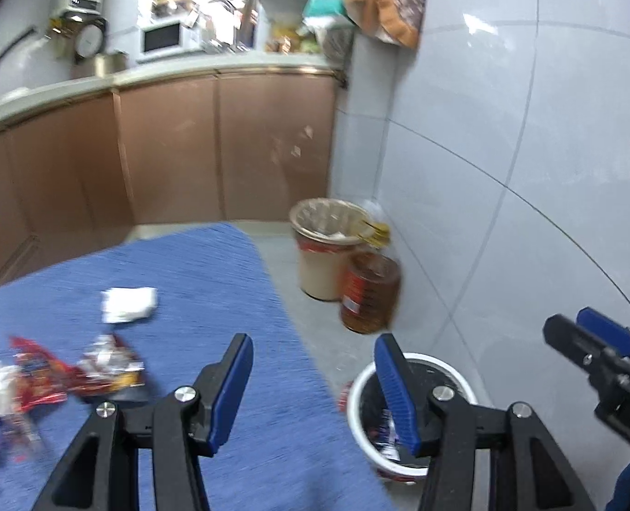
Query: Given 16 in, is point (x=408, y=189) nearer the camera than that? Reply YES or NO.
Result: NO
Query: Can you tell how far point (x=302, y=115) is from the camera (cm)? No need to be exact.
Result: 98 cm
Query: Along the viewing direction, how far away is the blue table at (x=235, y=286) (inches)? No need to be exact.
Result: 13 in
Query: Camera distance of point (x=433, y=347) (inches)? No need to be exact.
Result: 24 in
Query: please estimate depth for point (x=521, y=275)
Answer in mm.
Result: 350 mm
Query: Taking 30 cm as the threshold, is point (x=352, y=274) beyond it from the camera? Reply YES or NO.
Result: YES
